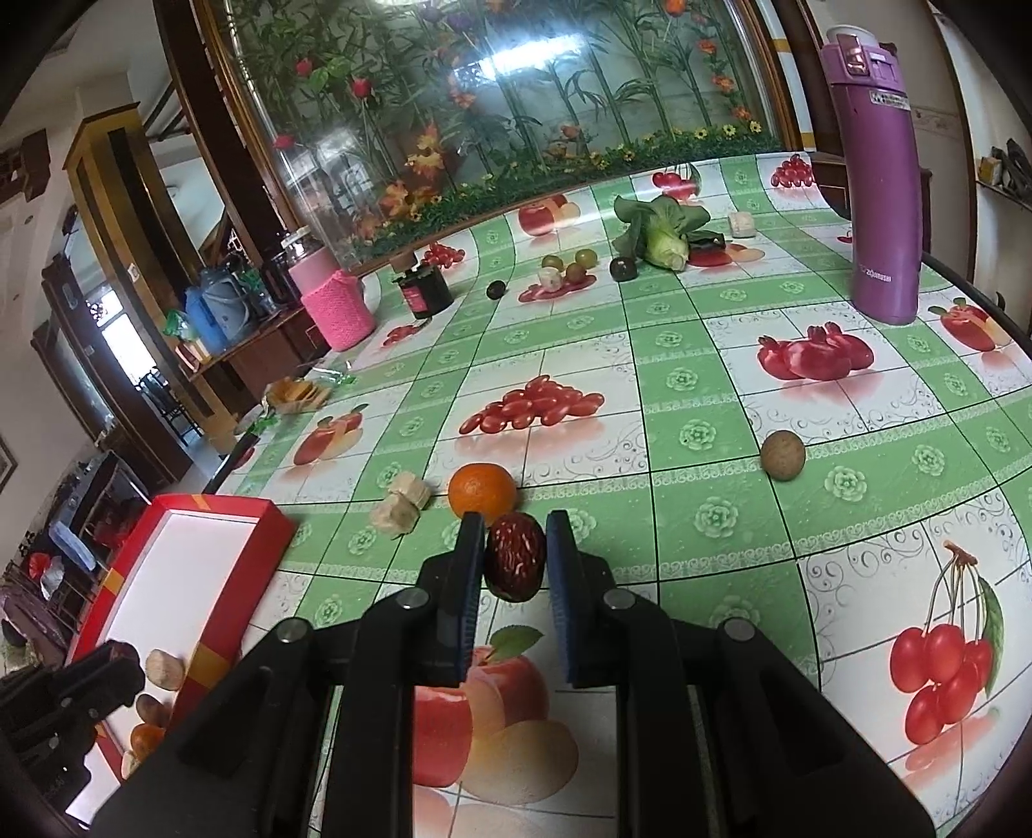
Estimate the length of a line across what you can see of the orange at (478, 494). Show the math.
True size ≈ 3.3 cm
Opposite edges: (453, 512), (509, 473)
Size in the image = √((509 − 453)² + (512 − 473)²) = 68 px
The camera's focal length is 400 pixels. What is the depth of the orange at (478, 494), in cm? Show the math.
Depth = focal length × true size / size in the image = 400 × 3.3 / 68 = 19.4 cm
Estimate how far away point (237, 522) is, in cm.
27.4
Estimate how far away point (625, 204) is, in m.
0.363
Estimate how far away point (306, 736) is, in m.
0.046
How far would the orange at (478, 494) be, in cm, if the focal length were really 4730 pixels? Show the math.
Depth = focal length × true size / size in the image = 4730 × 3.3 / 68 = 229.5 cm
